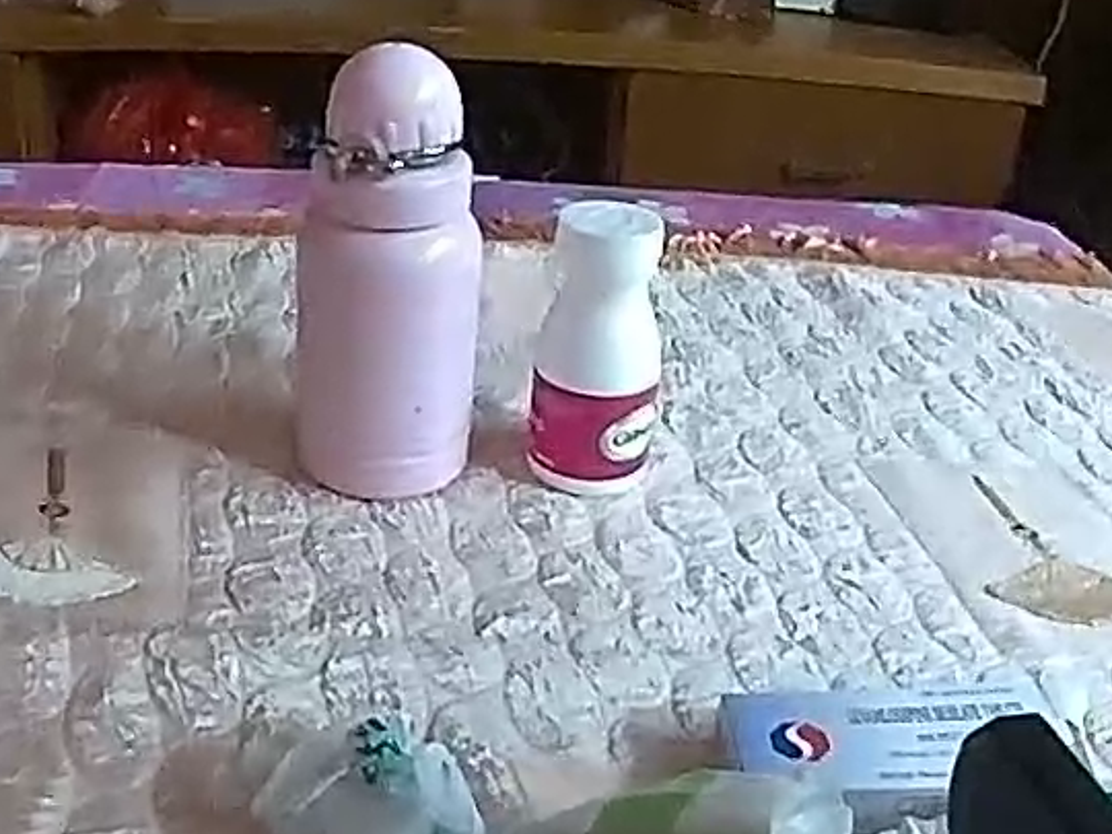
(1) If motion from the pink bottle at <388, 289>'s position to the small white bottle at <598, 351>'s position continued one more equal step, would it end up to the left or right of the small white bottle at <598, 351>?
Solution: right
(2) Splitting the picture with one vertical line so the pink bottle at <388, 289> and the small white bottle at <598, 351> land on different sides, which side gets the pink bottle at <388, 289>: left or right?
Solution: left
